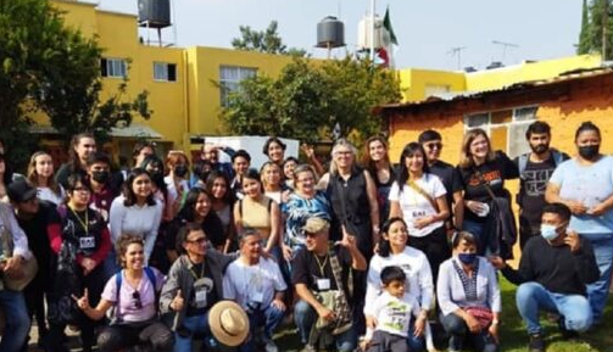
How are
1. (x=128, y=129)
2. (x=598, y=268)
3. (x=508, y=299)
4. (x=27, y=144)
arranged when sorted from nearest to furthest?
1. (x=598, y=268)
2. (x=508, y=299)
3. (x=27, y=144)
4. (x=128, y=129)

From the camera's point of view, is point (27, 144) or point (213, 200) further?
point (27, 144)

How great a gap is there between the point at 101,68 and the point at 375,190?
18650 millimetres

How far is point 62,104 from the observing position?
1870cm

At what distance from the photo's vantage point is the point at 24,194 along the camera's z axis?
4948mm

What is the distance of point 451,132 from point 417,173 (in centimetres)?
520

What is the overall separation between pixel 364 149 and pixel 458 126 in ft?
15.6

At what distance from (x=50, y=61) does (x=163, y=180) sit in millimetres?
13155

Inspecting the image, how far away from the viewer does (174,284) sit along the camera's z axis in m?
5.17

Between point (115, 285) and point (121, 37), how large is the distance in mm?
20381

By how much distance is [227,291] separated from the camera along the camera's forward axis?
5.44 m

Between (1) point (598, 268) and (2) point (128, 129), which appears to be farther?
(2) point (128, 129)

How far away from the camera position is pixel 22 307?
4.92 m

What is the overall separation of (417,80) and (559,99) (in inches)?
875

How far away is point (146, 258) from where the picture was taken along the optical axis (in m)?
5.31

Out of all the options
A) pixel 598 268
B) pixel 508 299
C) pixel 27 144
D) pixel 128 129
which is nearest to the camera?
pixel 598 268

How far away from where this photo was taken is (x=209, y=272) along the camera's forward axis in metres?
5.39

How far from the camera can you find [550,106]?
9026mm

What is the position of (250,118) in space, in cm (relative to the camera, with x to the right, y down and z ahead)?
(-217, -220, 2338)

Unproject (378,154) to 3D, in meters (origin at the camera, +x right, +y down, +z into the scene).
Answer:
(0.69, -0.21, 5.97)

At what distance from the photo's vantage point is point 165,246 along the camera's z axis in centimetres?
579

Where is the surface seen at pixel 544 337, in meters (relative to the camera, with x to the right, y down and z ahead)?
(2.13, 1.45, 5.61)

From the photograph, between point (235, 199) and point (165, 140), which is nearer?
point (235, 199)
